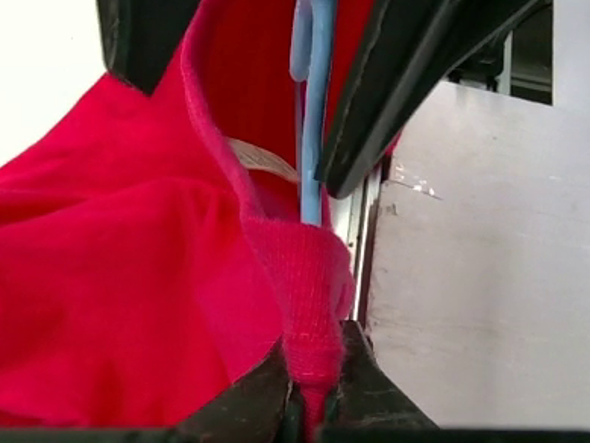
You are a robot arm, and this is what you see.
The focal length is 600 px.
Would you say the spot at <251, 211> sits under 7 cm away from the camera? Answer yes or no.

No.

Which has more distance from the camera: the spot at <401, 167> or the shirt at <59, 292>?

The spot at <401, 167>.

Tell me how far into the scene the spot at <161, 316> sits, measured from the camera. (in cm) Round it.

About 34 cm.

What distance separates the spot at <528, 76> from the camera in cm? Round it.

About 47 cm.

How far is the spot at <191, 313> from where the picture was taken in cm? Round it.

About 34 cm.

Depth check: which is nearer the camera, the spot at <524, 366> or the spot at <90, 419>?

The spot at <90, 419>.

